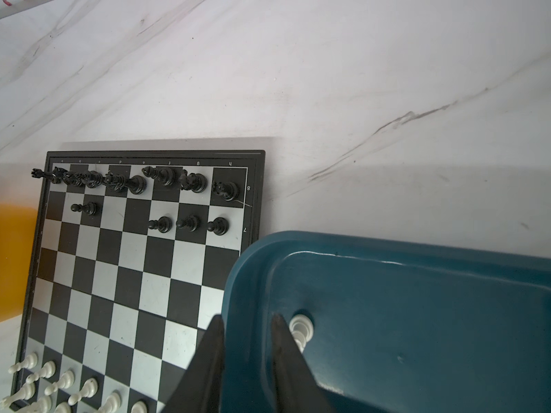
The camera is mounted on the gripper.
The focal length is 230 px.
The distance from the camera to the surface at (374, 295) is 0.197 meters.
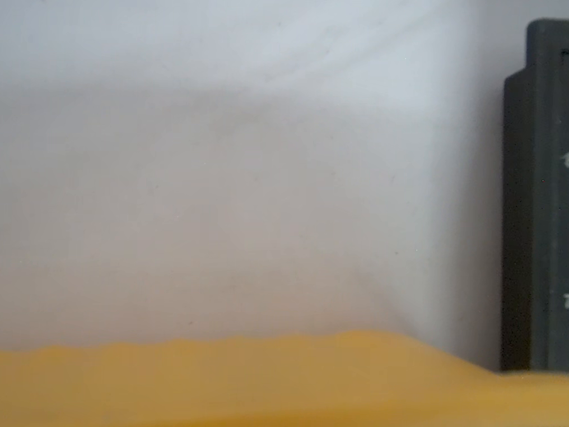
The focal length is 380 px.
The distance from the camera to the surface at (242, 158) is 0.109 meters.
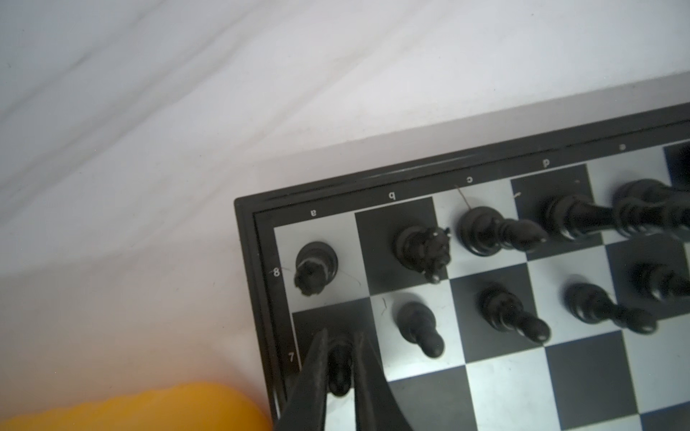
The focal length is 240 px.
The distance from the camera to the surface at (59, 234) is 0.127 meters.
